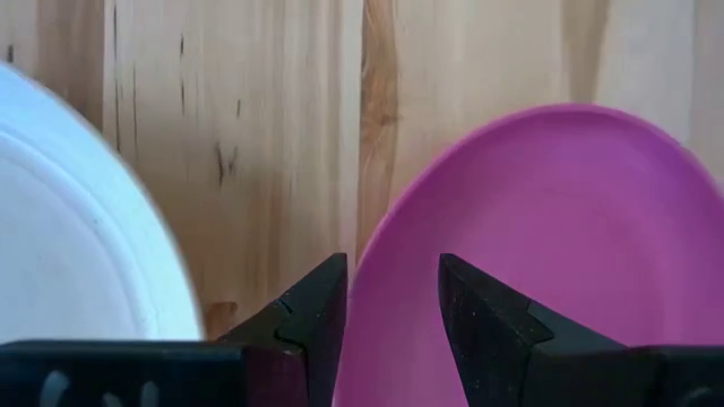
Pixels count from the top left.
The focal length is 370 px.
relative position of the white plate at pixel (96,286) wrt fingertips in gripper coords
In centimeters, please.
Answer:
9.9 centimetres left, 1.0 centimetres down, 0.7 centimetres forward
